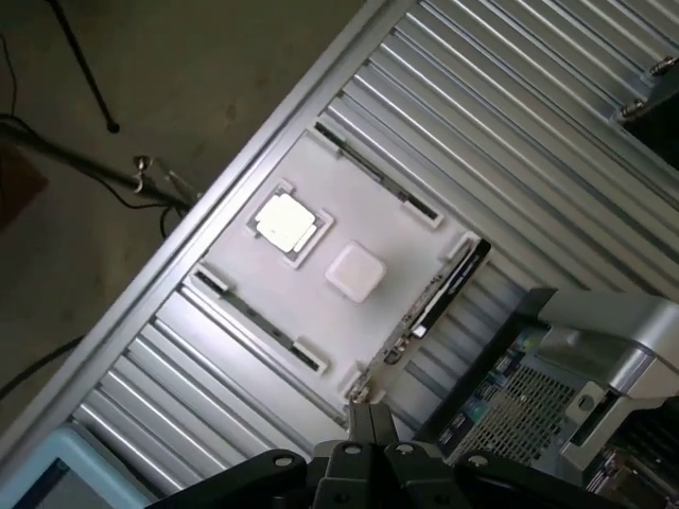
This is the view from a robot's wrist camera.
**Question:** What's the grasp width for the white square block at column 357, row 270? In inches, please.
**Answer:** I'd put it at 1.1 in.

